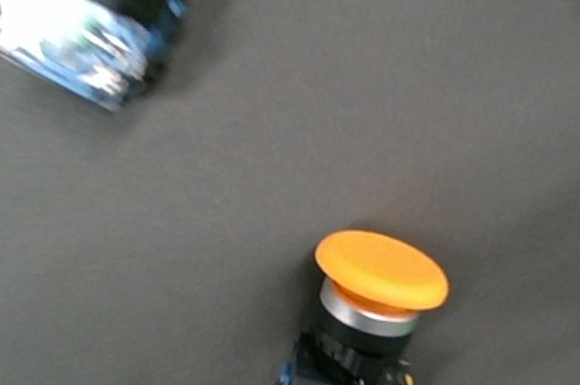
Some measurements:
Input: Need the yellow button seen at column 379, row 272's length. Report lengths in centimetres. Roughly is fine. Return JSON.
Output: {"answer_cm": 4}
Input: Along the viewing direction, how far away is the yellow button seen at column 379, row 272 (centimetres)? Roughly is fine. Return JSON.
Output: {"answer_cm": 18}
